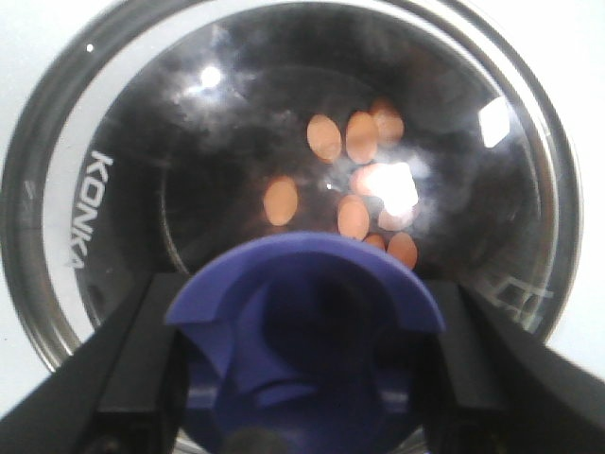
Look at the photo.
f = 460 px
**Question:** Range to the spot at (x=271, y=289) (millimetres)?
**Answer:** Approximately 93 mm.

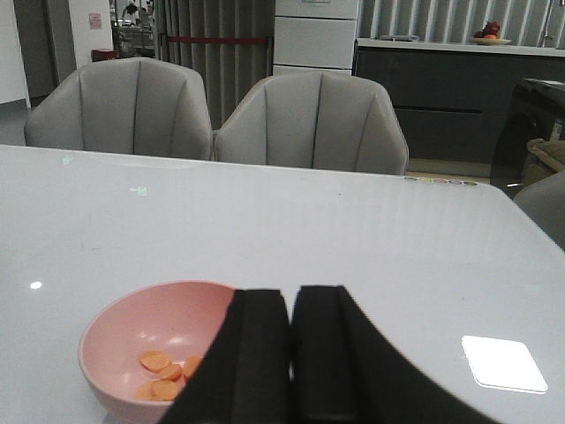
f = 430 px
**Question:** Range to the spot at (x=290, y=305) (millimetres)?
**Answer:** Approximately 452 mm.

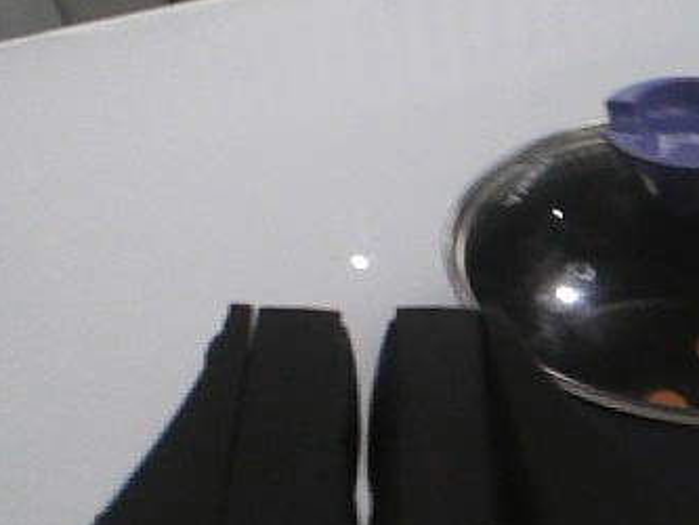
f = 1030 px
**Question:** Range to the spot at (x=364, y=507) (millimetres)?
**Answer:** Approximately 251 mm.

